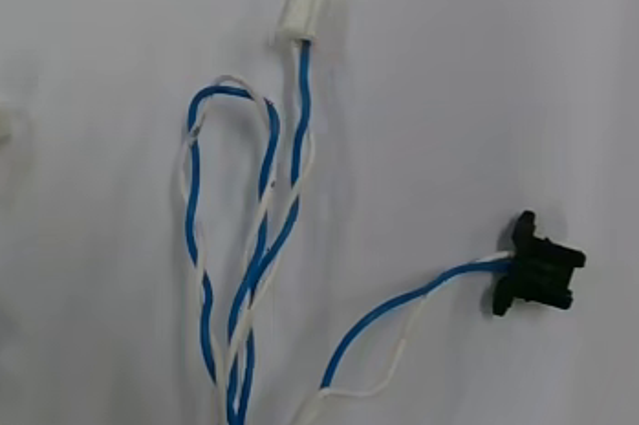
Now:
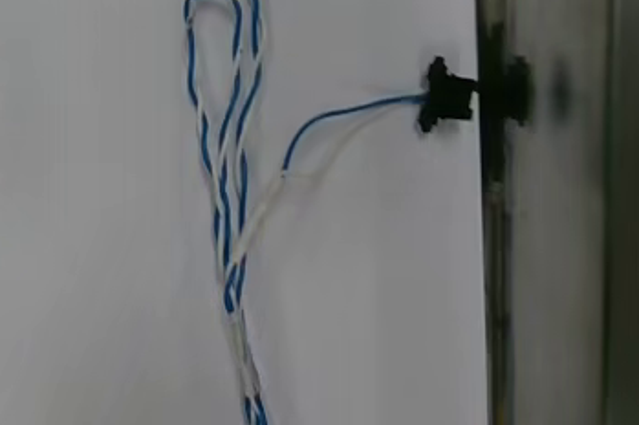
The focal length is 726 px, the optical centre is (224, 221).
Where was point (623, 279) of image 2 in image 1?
out of view
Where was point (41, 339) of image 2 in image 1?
out of view
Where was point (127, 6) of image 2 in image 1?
[262, 36]
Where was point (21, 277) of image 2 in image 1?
[56, 413]
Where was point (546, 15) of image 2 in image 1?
out of view
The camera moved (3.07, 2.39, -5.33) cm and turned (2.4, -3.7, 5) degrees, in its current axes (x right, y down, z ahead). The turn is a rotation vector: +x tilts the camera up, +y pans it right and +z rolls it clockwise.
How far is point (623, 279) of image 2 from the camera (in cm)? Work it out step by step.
Same point in image 1: out of view, so can't triangulate
Depth ~ 12.6 cm
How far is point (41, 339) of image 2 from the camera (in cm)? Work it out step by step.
Same point in image 1: out of view, so can't triangulate
Depth ~ 16.9 cm
